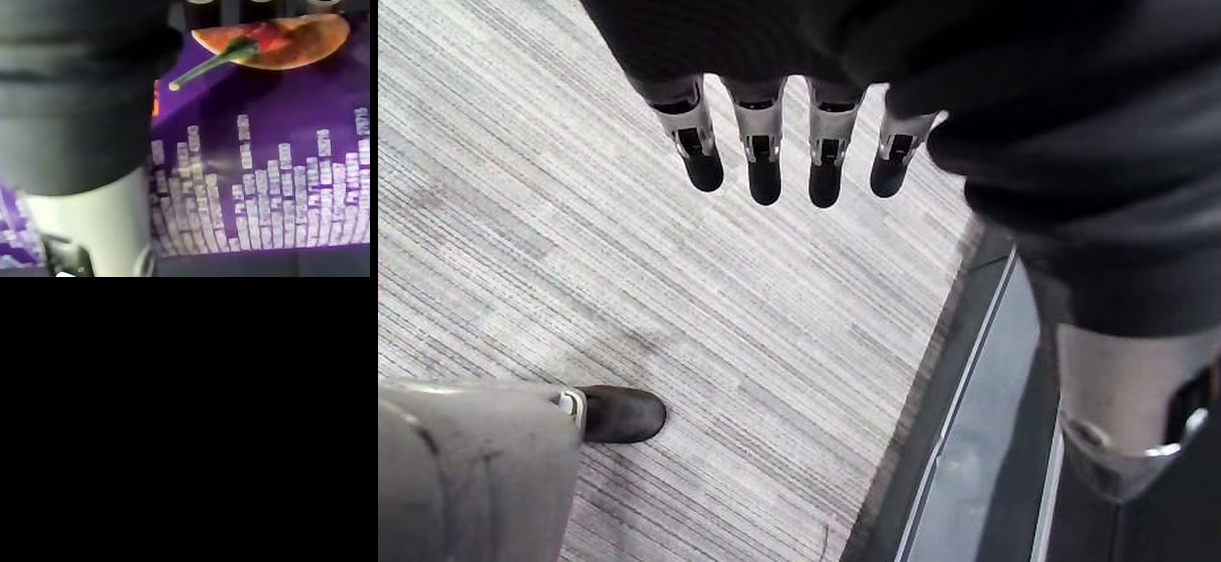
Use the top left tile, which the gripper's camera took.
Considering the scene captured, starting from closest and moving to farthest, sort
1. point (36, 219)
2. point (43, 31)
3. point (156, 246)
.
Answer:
1. point (43, 31)
2. point (36, 219)
3. point (156, 246)

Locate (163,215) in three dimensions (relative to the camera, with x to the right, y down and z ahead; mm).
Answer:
(-6, 22, 89)

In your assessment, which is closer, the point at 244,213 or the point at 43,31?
the point at 43,31

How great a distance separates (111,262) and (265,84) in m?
0.057

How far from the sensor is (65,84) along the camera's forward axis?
0.047 metres

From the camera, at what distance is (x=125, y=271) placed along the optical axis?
0.076 metres

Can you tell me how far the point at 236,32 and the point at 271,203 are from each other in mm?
49

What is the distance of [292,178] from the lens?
0.080 m

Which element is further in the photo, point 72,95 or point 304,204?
point 304,204

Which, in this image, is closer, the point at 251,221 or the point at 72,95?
the point at 72,95

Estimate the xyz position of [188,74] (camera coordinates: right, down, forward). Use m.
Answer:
(0.001, -0.017, 0.082)

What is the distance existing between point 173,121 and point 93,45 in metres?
0.037

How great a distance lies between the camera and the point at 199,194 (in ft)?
0.276

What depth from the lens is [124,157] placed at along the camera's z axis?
0.061 meters

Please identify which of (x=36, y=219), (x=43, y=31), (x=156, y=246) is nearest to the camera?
(x=43, y=31)

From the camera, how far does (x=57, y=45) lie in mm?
45

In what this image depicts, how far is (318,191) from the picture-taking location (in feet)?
0.264

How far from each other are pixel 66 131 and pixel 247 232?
58mm

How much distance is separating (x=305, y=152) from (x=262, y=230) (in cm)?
2.5

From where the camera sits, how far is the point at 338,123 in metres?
0.076

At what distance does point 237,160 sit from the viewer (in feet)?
0.262

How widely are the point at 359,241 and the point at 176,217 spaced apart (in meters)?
0.053

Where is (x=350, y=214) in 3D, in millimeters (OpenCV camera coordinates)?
(45, 21, 83)
